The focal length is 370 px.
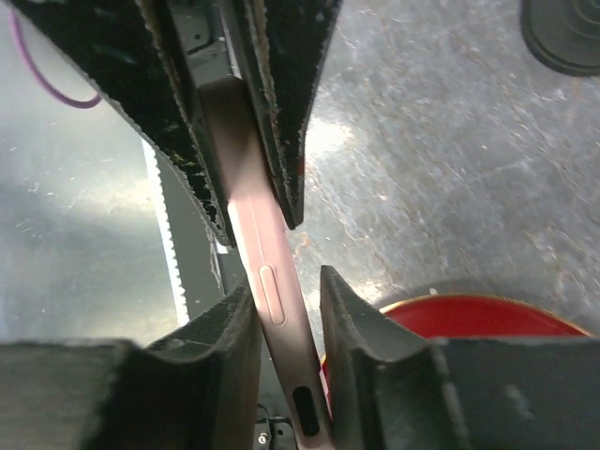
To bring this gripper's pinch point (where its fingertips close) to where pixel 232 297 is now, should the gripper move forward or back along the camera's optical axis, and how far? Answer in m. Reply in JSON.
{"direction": "back", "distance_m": 0.040}

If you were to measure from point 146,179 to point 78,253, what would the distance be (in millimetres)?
144

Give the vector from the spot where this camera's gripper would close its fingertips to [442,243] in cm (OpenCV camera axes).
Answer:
(13.3, -0.5, 18.3)

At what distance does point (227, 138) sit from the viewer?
0.087m

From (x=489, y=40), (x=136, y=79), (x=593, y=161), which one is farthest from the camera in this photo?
(x=489, y=40)

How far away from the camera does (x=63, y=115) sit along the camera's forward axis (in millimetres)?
471

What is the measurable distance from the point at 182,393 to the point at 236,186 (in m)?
0.051

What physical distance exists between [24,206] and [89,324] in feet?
0.620

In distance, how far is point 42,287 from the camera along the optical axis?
1.613 feet

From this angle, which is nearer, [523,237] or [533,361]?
[533,361]

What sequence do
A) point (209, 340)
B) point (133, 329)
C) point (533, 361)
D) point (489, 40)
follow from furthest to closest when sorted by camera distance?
point (133, 329)
point (489, 40)
point (209, 340)
point (533, 361)

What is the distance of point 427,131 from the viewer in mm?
333

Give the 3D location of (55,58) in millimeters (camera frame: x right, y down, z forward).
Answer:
(-316, -218, 472)

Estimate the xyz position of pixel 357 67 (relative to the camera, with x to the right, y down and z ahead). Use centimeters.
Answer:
(5.7, -15.2, 35.1)

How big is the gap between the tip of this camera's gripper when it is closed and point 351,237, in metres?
0.217

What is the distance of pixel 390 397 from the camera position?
50 millimetres

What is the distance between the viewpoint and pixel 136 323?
444 millimetres

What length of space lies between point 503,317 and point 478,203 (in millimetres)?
100

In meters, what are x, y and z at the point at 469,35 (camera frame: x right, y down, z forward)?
(0.150, -0.168, 0.319)

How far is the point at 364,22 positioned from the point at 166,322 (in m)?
0.387

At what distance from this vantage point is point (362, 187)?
0.354 m

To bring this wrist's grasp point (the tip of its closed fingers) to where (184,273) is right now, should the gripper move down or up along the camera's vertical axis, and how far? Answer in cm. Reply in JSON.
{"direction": "down", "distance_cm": 3.4}

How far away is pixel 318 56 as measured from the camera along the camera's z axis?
6.2 centimetres

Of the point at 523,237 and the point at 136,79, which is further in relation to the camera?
the point at 523,237

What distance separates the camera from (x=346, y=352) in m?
0.072

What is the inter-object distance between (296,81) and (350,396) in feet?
0.191

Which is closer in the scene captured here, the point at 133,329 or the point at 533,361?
the point at 533,361
